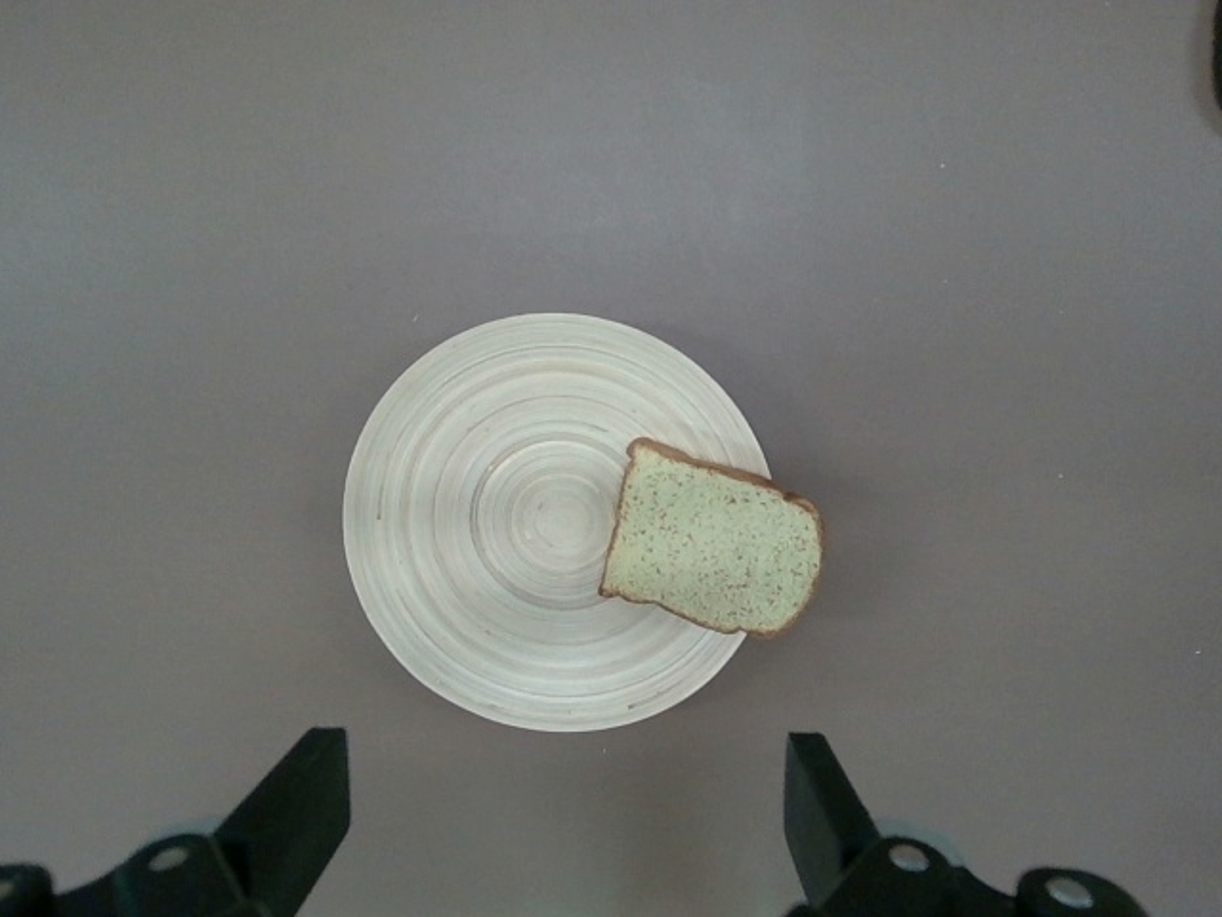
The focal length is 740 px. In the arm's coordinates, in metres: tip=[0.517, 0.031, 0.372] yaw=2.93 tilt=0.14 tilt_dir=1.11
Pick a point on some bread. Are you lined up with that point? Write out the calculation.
Bread: at (715, 545)
Where the gripper would land: (620, 438)
Offset right in the picture: about 0.063 m
Offset up in the picture: about -0.066 m
Picture right, in the arm's axes = (cos(yaw), sin(yaw)) = (cos(2.93), sin(2.93)) = (-0.978, 0.210)
Picture up, in the arm's axes = (-sin(yaw), cos(yaw)) = (-0.210, -0.978)
Move = offset right * picture right + offset up * picture up = 0.063 * (-0.978, 0.210) + (-0.066) * (-0.210, -0.978) = (-0.048, 0.078) m
Goal = tip + move = (0.517, 0.031) + (-0.048, 0.078) = (0.469, 0.109) m
Length of the move = sqrt((-0.048)^2 + 0.078^2) = 0.092 m
Lined up (within 0.02 m)? 0.092 >= 0.02, so no
